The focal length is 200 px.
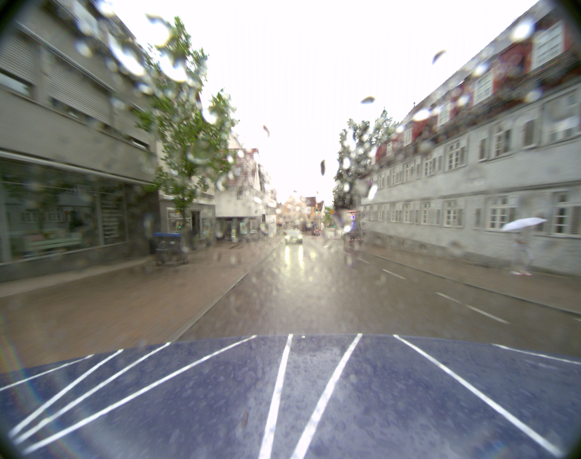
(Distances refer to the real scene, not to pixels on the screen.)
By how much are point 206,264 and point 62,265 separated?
14.9 feet

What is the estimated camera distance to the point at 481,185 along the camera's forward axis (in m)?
8.77

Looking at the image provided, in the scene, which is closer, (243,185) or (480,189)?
(480,189)

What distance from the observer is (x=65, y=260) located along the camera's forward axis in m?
6.89

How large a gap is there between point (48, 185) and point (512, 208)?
55.6ft

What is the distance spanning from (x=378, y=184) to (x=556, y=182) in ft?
43.3

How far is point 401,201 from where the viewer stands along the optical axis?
1521 cm

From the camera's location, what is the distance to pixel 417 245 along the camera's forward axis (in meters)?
13.4

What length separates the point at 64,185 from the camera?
7.89 meters

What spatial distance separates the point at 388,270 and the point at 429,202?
723 centimetres

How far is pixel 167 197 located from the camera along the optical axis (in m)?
10.3

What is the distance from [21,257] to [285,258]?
378 inches

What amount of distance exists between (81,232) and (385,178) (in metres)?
20.7

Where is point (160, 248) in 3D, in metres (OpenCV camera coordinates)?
(-4.89, 0.62, 7.62)

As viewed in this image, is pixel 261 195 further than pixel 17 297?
Yes

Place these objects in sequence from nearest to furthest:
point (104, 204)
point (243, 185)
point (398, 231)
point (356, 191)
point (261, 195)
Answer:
point (104, 204) → point (398, 231) → point (243, 185) → point (261, 195) → point (356, 191)

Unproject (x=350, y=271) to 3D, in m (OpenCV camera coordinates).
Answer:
(2.31, 1.54, 7.98)

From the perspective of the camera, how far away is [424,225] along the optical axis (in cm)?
1279

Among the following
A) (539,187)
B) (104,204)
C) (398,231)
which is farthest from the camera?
(398,231)

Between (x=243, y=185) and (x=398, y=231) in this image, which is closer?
(x=398, y=231)

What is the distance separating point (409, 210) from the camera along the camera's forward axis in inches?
567

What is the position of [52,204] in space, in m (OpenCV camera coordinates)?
(-8.71, -1.00, 7.42)

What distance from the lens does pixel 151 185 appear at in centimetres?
820
